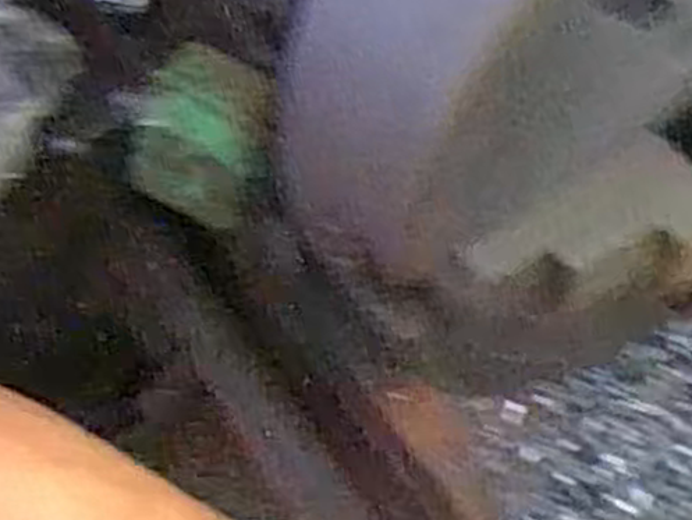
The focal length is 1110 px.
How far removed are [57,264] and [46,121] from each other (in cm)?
11.7

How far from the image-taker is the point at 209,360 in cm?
89.4

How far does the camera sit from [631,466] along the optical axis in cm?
80.4

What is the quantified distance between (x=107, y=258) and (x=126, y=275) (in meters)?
0.02

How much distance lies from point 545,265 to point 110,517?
0.23 meters

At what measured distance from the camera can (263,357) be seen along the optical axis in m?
0.88

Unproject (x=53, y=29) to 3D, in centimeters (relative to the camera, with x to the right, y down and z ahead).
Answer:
(-25.0, -19.7, 96.0)

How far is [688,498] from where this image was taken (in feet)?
2.60

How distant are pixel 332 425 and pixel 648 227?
0.41 m

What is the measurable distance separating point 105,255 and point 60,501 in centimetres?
50.7

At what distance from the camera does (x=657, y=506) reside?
2.576 feet

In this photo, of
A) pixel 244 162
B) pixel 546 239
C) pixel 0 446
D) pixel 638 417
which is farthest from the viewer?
pixel 638 417

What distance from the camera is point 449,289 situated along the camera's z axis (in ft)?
1.72

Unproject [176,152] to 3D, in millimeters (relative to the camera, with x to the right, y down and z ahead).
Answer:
(-105, -66, 687)

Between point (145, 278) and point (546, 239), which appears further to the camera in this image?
point (145, 278)

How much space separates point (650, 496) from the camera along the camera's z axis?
0.79m

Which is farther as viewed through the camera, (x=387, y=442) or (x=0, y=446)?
(x=387, y=442)

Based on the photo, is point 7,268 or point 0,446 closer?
point 0,446

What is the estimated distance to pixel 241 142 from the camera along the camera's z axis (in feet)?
2.20

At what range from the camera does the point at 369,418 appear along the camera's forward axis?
0.86 meters

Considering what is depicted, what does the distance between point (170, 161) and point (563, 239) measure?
0.28 meters

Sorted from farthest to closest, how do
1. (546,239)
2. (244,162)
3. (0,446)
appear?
(244,162) → (546,239) → (0,446)

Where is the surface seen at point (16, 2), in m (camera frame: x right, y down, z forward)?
(-0.281, -0.220, 0.958)
